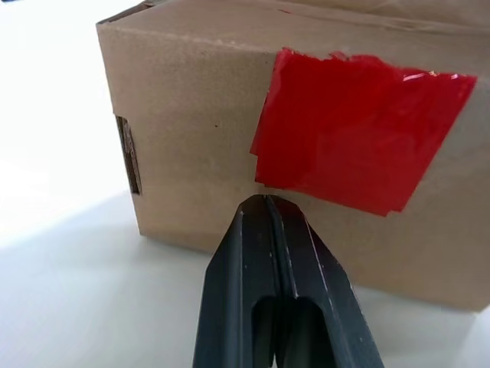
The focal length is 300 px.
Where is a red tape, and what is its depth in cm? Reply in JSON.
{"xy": [353, 128], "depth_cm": 6.9}
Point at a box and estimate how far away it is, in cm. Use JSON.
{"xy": [189, 63], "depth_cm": 7.8}
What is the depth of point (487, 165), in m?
0.073
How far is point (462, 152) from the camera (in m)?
0.072
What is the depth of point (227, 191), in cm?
9.8
